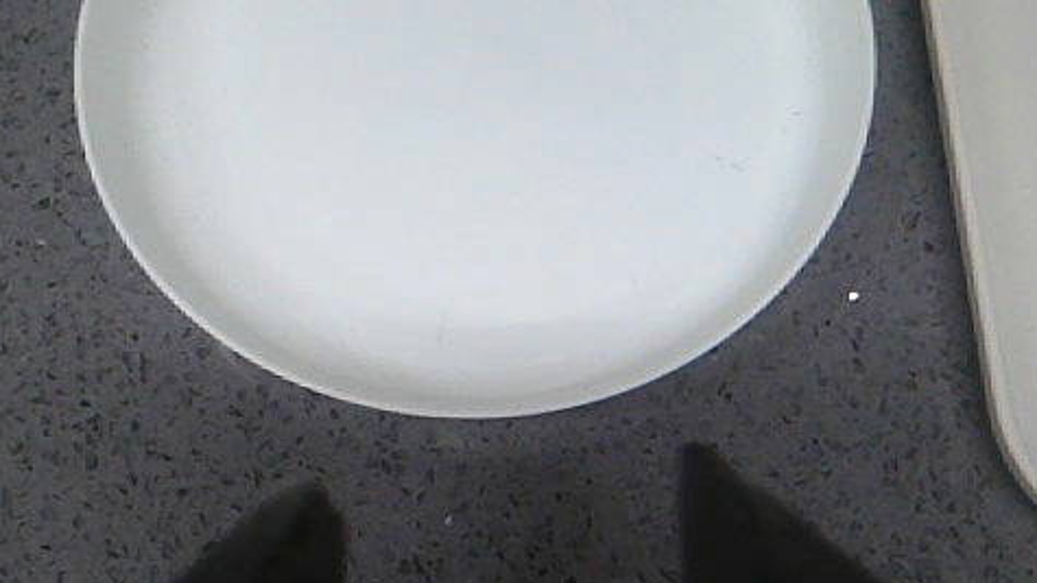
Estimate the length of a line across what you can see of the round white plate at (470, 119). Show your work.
Real span: about 17.9 cm
Opposite edges: (79, 121), (867, 121)
Apparent span = 867 - 79 = 788 px
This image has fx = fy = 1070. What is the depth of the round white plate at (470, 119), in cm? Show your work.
Depth = focal length * real span / apparent span = 1070 * 17.9 / 788 = 24.3 cm
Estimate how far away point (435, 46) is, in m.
0.272
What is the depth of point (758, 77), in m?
0.266
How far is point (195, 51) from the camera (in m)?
0.271
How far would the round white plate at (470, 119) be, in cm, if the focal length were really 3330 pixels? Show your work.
Depth = focal length * real span / apparent span = 3330 * 17.9 / 788 = 75.6 cm
